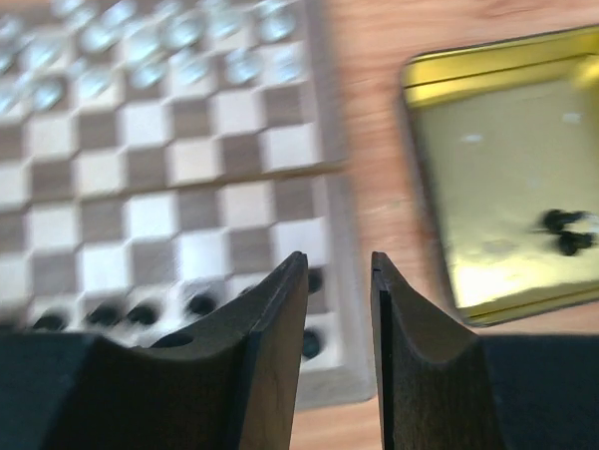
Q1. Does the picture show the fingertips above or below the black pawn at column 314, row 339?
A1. Above

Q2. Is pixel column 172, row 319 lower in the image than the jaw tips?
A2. Yes

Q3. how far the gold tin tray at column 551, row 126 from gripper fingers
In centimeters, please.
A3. Around 23.7 centimeters

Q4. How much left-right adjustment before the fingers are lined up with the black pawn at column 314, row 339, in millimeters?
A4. 19 millimeters left

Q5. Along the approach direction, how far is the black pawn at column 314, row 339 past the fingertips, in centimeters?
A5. Around 2.7 centimeters

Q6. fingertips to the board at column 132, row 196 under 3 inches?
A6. No

